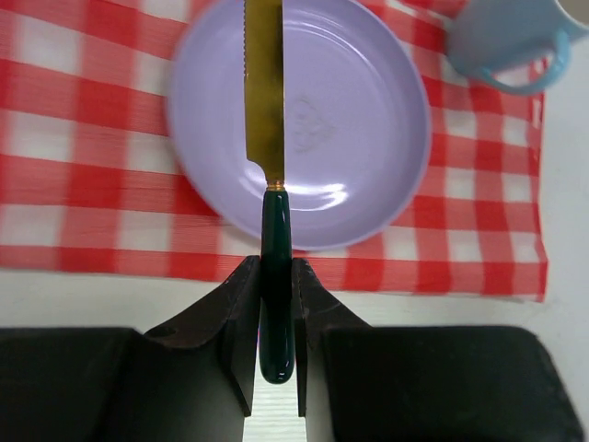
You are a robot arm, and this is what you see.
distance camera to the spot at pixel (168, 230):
23.9 centimetres.
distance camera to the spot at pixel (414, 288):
29.6 centimetres.
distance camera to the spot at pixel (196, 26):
23.7 centimetres.
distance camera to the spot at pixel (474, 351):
3.3 centimetres.
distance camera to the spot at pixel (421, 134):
28.8 centimetres.
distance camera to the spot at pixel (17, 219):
20.9 centimetres.
